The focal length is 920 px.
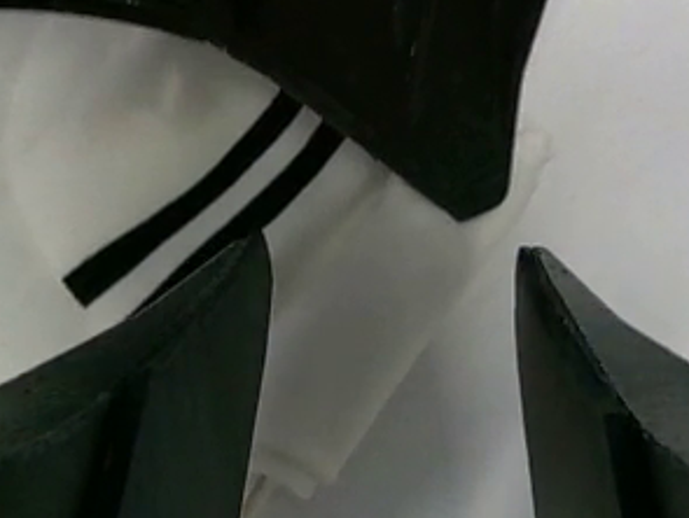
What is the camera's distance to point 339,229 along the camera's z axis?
7.75 inches

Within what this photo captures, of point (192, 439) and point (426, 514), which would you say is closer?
point (192, 439)

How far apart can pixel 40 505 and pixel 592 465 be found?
0.045 metres

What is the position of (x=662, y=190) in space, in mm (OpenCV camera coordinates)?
(78, -17, 219)

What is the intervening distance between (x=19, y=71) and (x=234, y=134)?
0.044 metres

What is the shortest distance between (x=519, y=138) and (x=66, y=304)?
105 mm

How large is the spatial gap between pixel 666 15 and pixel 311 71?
12.8 cm

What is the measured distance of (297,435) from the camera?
0.616 feet

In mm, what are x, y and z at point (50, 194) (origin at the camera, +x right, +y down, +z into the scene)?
(-58, -13, 185)

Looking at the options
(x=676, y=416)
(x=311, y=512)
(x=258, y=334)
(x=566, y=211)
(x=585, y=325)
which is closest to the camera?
(x=676, y=416)

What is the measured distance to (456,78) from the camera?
159 mm

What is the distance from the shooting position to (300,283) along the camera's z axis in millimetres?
193

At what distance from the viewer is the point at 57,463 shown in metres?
0.071

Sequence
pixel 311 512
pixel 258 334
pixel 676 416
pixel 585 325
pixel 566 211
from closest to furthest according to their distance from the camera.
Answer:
pixel 676 416 → pixel 585 325 → pixel 258 334 → pixel 311 512 → pixel 566 211

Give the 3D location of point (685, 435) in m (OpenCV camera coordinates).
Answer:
(0.028, 0.015, 0.075)

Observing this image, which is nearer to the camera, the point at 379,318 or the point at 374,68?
the point at 374,68

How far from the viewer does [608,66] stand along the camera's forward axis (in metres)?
0.221

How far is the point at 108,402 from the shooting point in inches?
3.41

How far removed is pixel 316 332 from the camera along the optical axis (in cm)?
19.2

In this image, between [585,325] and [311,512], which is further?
[311,512]

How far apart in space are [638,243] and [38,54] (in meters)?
0.141

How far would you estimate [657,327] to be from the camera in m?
0.213

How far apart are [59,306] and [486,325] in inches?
3.48
